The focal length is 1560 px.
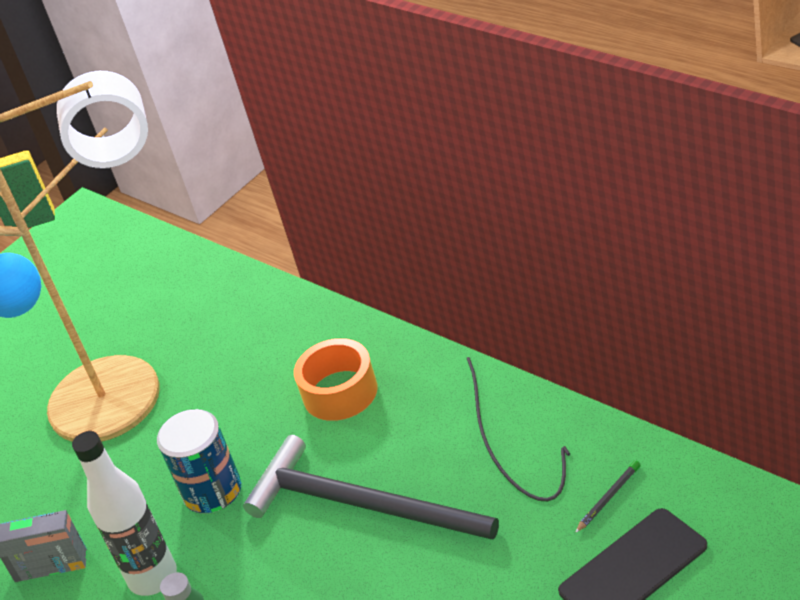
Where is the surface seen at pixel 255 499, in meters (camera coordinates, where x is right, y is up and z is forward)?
(-0.169, -0.234, 1.822)

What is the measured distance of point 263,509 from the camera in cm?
182.3

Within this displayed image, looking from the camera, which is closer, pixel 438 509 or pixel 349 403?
pixel 438 509

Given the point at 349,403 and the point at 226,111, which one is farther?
the point at 226,111

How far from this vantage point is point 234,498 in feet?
6.094

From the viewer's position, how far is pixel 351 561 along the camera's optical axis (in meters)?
1.759

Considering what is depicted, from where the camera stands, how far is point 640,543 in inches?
66.33

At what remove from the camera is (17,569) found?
1823mm

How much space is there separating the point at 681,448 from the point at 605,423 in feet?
0.323

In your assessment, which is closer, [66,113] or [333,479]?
[66,113]

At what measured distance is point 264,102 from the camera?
2603mm

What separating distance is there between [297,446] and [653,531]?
447 millimetres

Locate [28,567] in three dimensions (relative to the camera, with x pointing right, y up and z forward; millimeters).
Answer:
(-435, -313, 1822)

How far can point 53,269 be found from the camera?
227.6 cm

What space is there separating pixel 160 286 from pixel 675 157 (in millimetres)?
735

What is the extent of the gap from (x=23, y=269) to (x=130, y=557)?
1.140 ft

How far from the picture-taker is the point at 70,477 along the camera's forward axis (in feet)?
6.397
